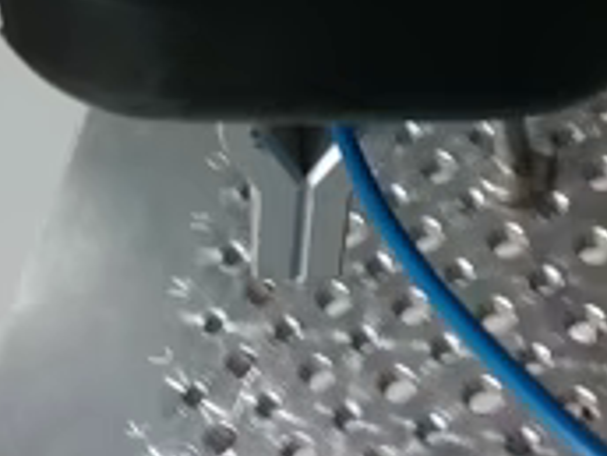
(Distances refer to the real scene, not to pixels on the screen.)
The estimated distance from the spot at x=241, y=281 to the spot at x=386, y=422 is 0.054 m.
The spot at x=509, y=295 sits 0.260 m from the camera.
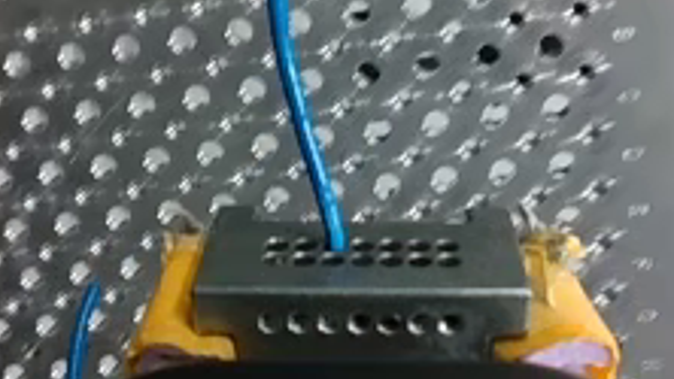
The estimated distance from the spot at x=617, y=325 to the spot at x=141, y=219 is 0.185 m.
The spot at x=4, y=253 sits 0.348 m from the camera.
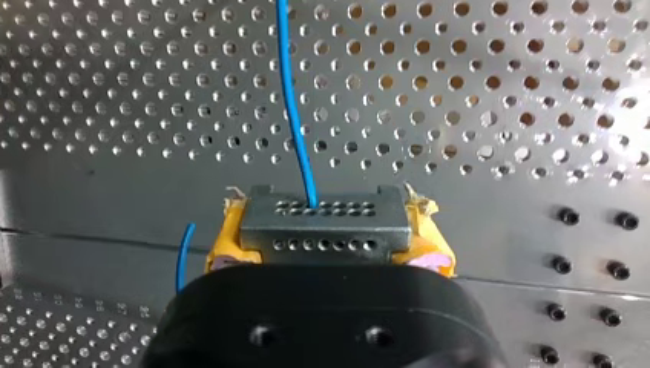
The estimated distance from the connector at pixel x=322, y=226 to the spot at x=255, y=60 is 0.219 m.
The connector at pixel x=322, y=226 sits 0.117 m from the camera.
